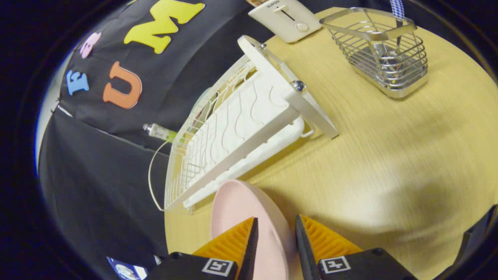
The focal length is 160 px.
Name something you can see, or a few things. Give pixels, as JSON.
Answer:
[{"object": "spoon", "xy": [397, 10]}, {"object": "dish rack", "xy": [236, 132]}, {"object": "pink plate", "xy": [241, 211]}]

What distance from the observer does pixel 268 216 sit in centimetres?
11.2

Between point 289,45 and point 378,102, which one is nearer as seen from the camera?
point 378,102

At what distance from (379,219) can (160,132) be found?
0.73 meters

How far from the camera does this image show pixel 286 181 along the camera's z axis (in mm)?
185

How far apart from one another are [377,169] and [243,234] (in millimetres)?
131

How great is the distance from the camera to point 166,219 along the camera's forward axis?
2.123 ft

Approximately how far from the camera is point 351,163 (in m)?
0.13

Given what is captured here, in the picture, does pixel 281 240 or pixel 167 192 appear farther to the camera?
pixel 167 192

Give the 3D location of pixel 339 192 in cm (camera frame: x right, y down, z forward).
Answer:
(8.5, 5.6, 12.6)

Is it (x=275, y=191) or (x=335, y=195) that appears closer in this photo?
(x=335, y=195)

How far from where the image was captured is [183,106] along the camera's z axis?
0.84 m

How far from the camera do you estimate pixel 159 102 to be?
78.6 cm

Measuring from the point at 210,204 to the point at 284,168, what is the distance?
20.0 cm

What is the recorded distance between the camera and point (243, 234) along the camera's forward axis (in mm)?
101

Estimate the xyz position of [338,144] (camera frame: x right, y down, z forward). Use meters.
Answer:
(0.095, 0.003, 0.151)

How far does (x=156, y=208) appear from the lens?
0.80 meters

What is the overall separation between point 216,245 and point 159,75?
86.1 centimetres
